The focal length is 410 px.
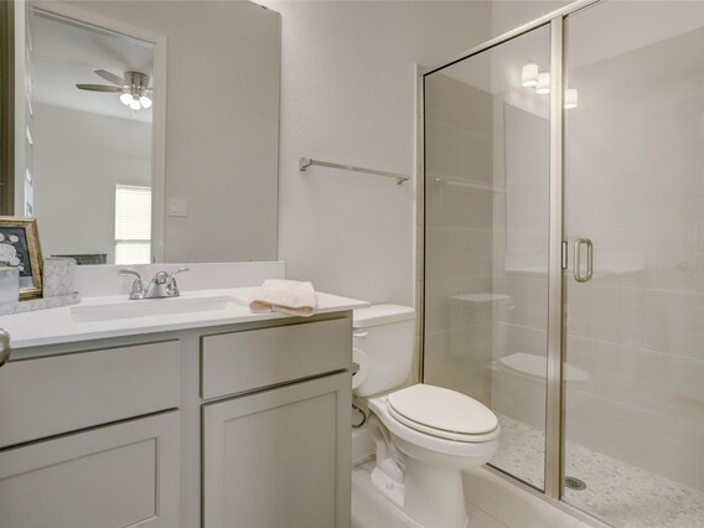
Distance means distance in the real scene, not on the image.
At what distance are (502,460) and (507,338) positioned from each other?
56 centimetres

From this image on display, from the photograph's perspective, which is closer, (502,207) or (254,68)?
(254,68)

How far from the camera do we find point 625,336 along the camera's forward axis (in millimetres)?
1849

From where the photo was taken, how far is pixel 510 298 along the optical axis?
202cm

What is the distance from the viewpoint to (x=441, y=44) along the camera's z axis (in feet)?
7.32

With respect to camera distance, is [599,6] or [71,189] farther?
[599,6]

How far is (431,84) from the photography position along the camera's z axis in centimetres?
211

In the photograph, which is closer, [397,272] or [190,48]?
[190,48]

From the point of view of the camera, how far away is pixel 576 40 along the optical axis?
1688 mm

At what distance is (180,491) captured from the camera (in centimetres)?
93

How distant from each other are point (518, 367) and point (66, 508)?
177 cm

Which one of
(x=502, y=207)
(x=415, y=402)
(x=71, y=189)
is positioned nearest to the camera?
(x=71, y=189)

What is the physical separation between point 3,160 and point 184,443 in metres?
0.90

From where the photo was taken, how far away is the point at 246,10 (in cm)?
153

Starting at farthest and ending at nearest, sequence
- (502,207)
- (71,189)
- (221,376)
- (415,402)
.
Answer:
(502,207) > (415,402) > (71,189) > (221,376)

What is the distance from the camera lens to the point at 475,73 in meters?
2.04

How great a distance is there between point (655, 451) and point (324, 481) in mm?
1542

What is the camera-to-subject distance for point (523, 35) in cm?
178

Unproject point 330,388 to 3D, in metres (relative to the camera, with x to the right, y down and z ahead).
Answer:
(-0.06, 0.36, 1.19)

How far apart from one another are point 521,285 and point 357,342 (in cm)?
88

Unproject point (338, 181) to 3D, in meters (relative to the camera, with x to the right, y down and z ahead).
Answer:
(-0.06, -0.36, 1.81)

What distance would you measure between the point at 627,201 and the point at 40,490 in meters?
2.19

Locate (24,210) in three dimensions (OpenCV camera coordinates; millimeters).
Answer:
(-904, -149, 1137)
